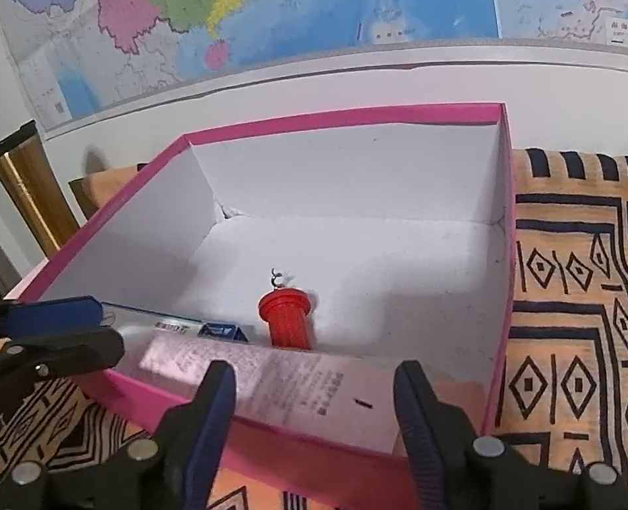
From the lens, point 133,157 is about 55.1 cm away.
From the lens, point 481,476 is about 6.7 cm away.
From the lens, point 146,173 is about 33.2 cm away.
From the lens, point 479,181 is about 28.6 cm away.
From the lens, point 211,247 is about 39.2 cm away.
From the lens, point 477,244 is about 29.4 cm away.
